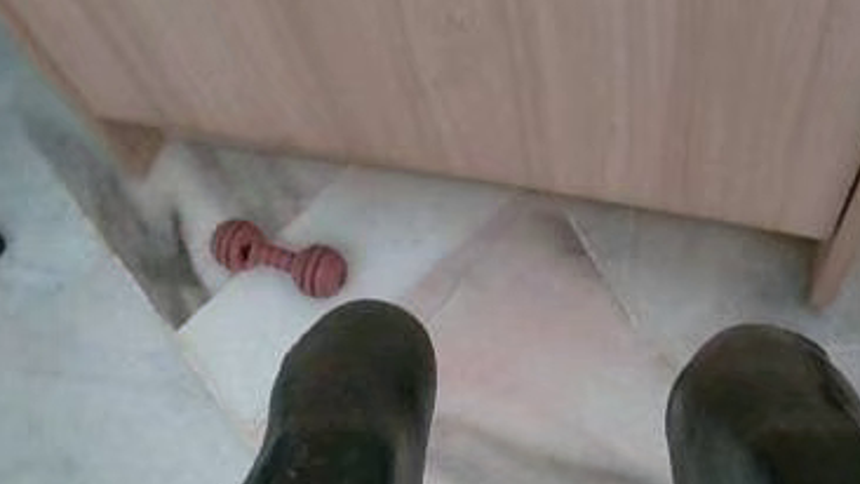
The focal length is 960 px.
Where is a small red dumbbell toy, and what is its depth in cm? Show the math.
Location: (278, 257)
Edge pixels: (215, 238), (347, 280)
Apparent size = √((347 − 215)² + (280 − 238)²) = 139 px
Physical size ≈ 11.3 cm
Depth = focal length × physical size ÷ apparent size = 960 × 11.3 ÷ 139 = 78.0 cm
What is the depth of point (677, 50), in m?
0.486
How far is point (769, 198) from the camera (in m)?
0.585
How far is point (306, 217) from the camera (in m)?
0.775
